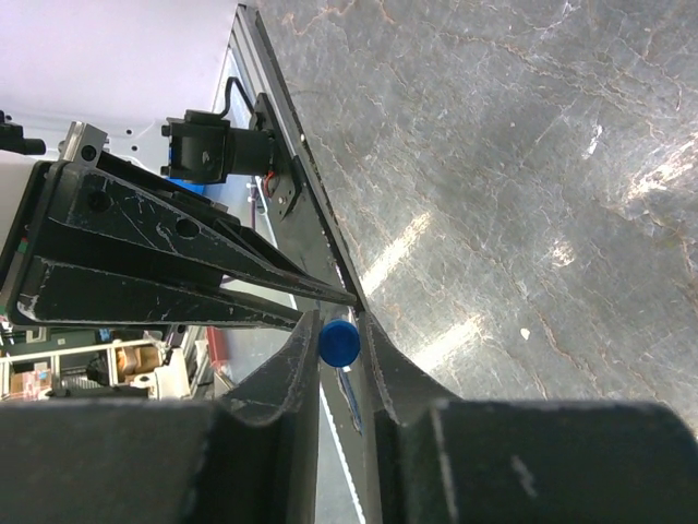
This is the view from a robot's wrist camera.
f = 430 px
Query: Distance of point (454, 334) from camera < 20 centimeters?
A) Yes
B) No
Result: B)
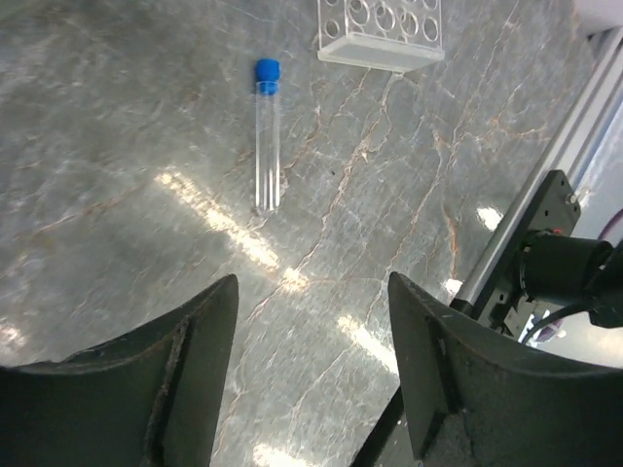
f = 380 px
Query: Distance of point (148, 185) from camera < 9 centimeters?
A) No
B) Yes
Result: A)
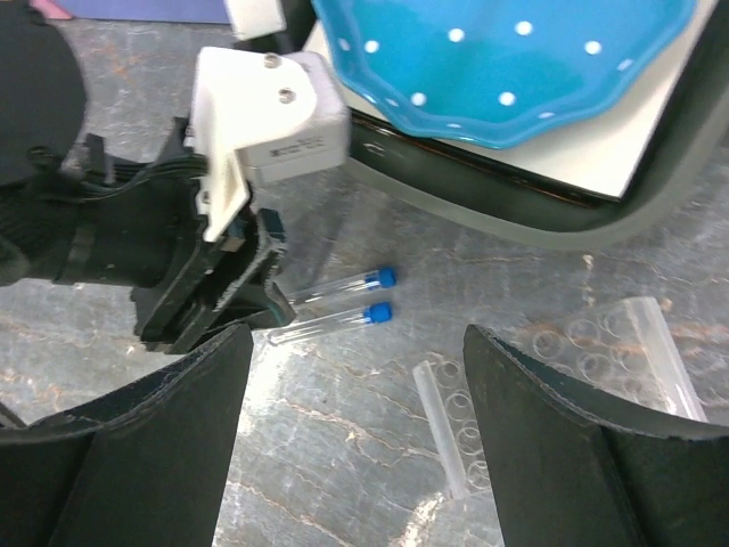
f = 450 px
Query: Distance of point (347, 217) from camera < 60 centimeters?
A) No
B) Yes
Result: B)
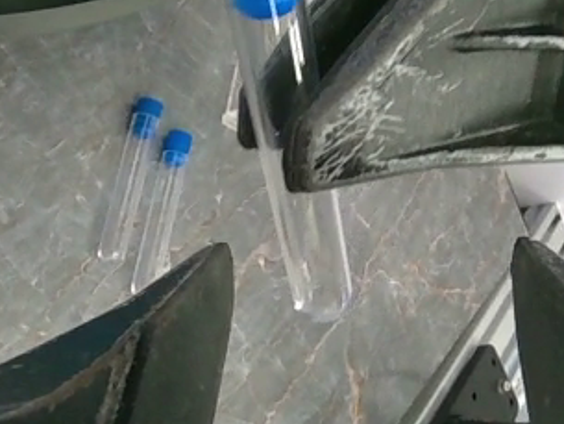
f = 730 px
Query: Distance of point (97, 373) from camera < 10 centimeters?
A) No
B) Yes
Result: B)
